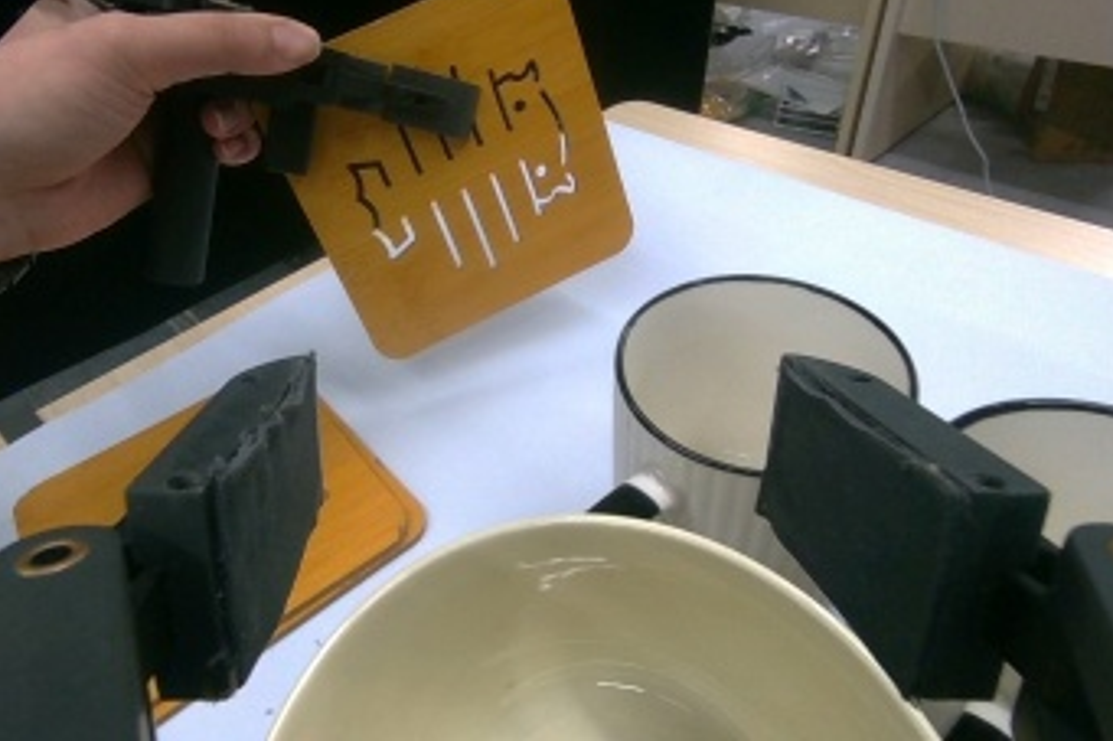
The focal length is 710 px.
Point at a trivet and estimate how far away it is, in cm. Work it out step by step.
Pixel: (474, 187)
Edges: (311, 226), (595, 88)
Size in pixels = √((595 − 311)² + (226 − 88)²) = 316 px
Real size ≈ 14.1 cm
Depth = focal length × real size / size in pixels = 710 × 14.1 / 316 = 31.7 cm
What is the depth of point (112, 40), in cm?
21.8
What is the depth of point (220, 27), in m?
0.233
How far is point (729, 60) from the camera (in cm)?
211.7
